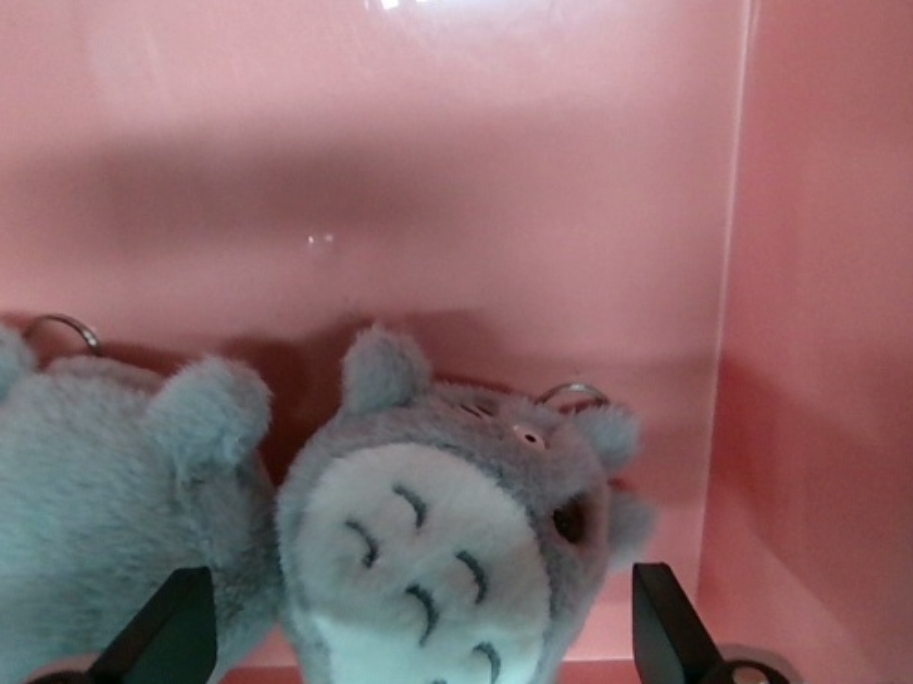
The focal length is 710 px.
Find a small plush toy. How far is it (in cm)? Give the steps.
Position in the image: (455, 523)
Opposite edges: (276, 518), (590, 601)
Apparent size = √((590 - 276)² + (601 - 518)²) = 325 px
Actual size ≈ 7.6 cm
Distance = focal length · actual size / apparent size = 710 · 7.6 / 325 = 16.6 cm
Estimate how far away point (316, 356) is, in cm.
20.2
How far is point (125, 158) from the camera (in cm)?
18.3
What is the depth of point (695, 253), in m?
0.190
